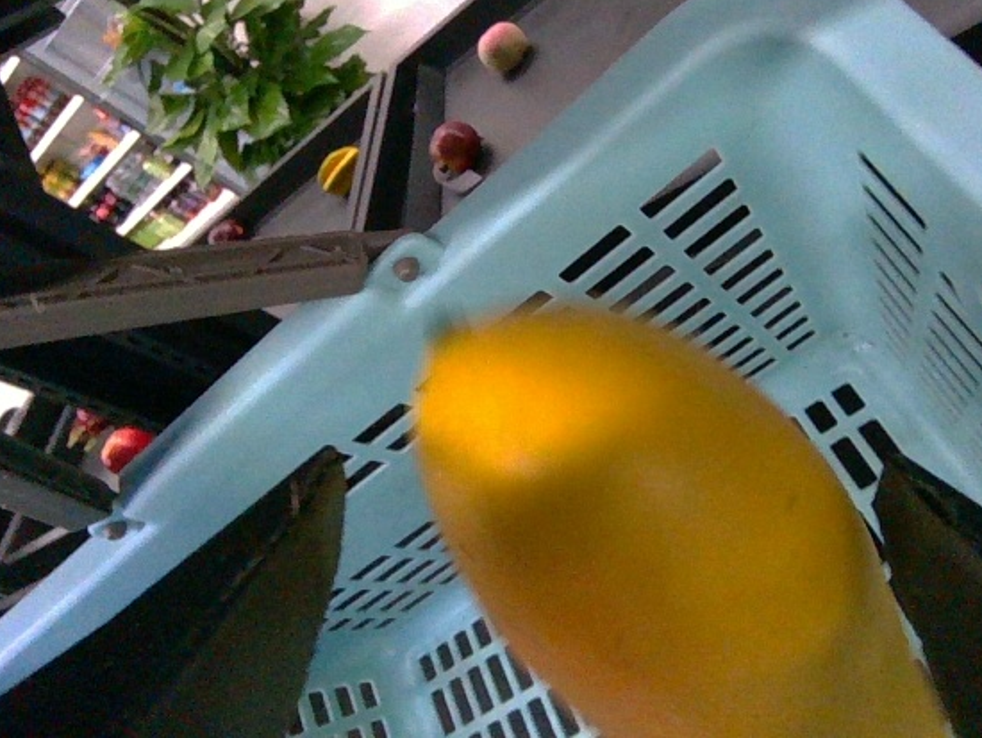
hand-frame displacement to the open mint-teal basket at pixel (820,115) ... 2.2 inches to the right, 1.0 inches up, 3.8 inches forward.
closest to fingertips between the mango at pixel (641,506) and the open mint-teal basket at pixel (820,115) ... The mango.
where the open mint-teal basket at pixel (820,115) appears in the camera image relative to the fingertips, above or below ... Above.
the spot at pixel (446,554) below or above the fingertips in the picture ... Below.
